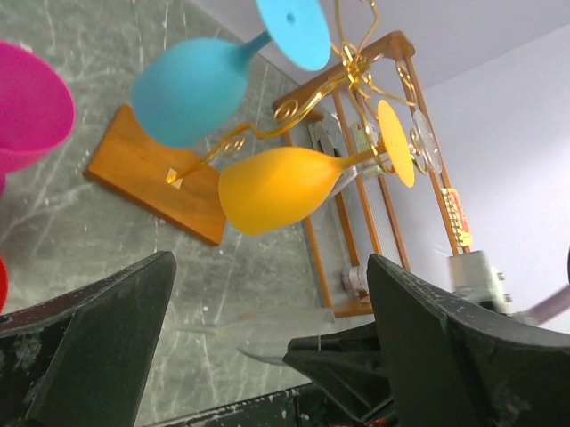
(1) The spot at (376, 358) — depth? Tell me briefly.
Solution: The camera is 259 mm from the spot at (376, 358).
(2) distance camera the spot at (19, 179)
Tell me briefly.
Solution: I'd say 368 mm.
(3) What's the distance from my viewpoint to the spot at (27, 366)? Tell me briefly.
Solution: Its depth is about 70 mm.
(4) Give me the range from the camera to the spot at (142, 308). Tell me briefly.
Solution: 121 mm.
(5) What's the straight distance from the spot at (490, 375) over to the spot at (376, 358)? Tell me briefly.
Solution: About 209 mm, straight-line.
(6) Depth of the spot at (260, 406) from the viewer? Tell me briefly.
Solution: Roughly 536 mm from the viewpoint.
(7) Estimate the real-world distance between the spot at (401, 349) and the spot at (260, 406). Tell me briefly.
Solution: 498 mm or so.
